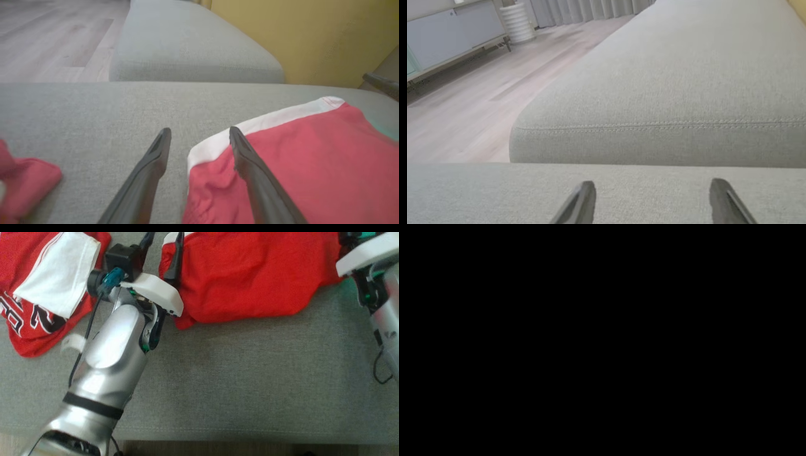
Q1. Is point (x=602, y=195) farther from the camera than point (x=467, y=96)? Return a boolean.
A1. false

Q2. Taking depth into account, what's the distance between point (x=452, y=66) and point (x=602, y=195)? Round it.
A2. around 3.2 m

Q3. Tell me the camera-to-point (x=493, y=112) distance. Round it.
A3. around 1.6 m

